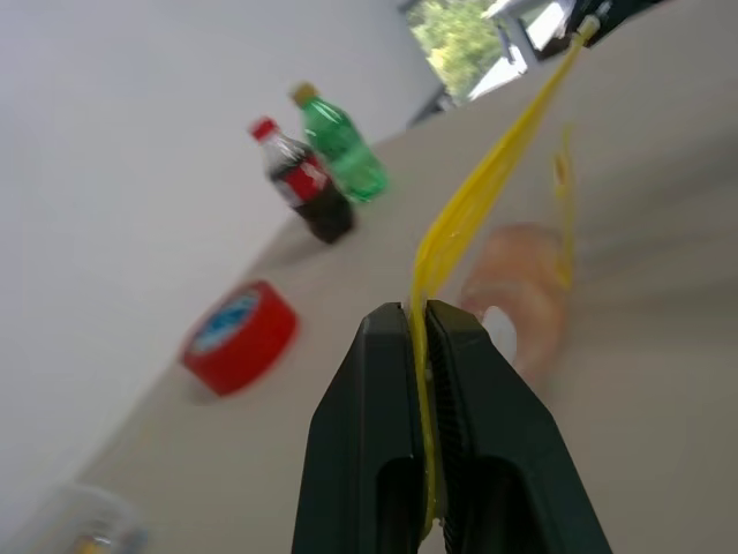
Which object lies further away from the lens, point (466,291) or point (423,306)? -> I think point (466,291).
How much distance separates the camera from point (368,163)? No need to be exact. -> Roughly 56 centimeters.
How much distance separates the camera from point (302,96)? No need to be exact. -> Estimated at 51 centimeters.
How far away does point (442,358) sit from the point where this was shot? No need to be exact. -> Point (442,358) sits about 7 centimeters away.
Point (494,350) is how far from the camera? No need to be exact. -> That's 7 centimeters.
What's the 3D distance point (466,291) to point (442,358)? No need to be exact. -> approx 18 centimeters
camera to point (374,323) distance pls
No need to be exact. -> About 8 centimeters from the camera.
